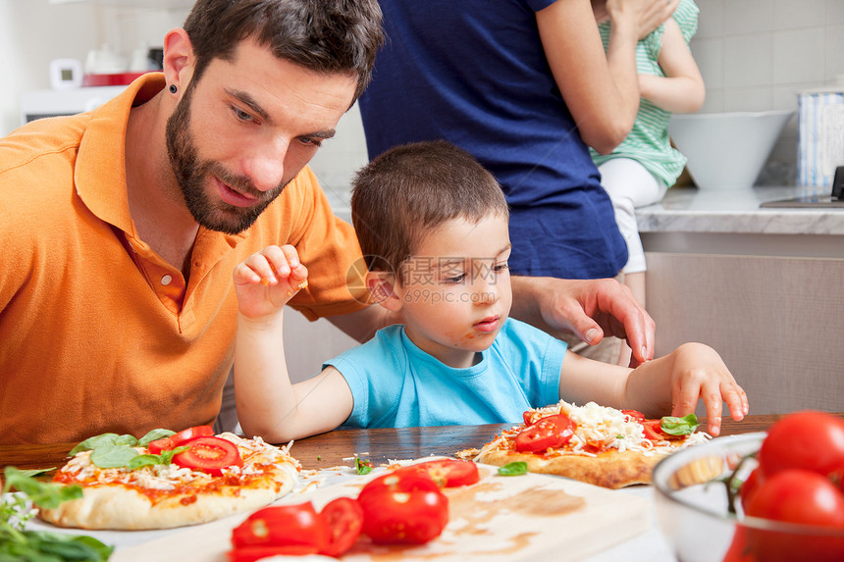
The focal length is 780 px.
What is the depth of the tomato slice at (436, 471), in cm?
66.2
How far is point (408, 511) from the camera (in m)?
0.537
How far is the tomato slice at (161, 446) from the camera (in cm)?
74.9
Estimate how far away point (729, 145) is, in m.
2.094
